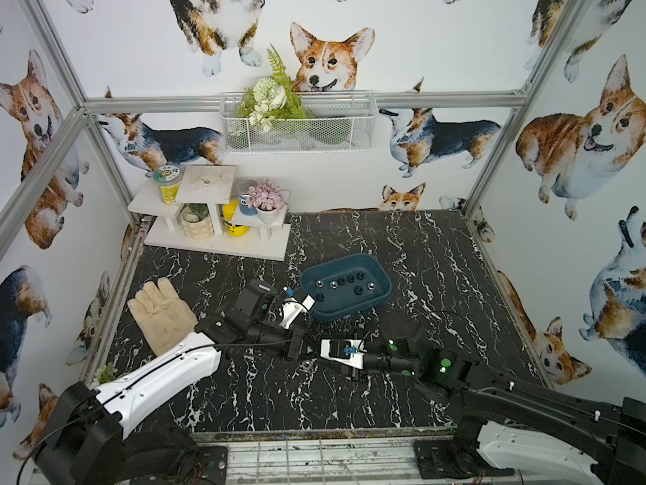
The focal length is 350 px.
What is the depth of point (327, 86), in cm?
94.0
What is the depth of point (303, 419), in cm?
81.6
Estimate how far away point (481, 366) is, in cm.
56.2
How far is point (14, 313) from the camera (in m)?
0.70
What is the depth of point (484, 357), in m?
0.91
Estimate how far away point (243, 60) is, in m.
0.88
